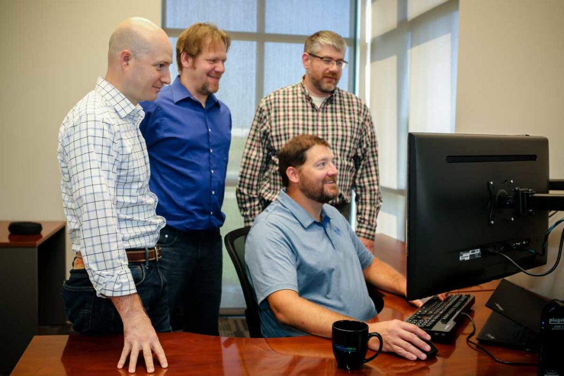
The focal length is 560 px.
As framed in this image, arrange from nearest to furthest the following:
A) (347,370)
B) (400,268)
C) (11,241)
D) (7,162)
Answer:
(347,370), (400,268), (11,241), (7,162)

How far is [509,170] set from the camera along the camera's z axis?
54.1 inches

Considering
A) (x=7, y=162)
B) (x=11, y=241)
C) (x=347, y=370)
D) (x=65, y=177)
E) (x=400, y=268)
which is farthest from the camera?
(x=7, y=162)

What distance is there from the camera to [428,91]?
3328mm

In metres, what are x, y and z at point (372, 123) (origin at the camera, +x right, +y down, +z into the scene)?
(0.47, -0.34, 2.93)

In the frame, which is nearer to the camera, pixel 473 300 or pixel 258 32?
pixel 473 300

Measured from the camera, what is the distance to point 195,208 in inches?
95.2

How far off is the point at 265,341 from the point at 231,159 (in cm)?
293

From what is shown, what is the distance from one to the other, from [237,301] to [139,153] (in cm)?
296

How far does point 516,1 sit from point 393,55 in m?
1.76

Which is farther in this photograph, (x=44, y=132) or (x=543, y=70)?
(x=44, y=132)

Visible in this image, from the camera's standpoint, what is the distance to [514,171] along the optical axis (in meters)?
1.39

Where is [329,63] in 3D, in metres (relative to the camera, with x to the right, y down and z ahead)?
(0.23, -0.61, 2.74)

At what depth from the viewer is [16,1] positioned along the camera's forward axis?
3.70 metres

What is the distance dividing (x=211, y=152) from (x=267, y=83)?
2.03 metres

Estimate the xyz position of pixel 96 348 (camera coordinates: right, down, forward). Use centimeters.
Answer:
(-46, 40, 140)

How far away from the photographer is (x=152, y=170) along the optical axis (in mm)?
2406

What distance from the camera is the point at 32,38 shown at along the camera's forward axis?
3.73 meters

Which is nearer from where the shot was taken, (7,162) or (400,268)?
(400,268)

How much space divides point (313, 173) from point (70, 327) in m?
2.60

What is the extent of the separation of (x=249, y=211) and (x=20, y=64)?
82.4 inches

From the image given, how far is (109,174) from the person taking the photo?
1493 millimetres

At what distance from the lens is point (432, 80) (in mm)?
3277
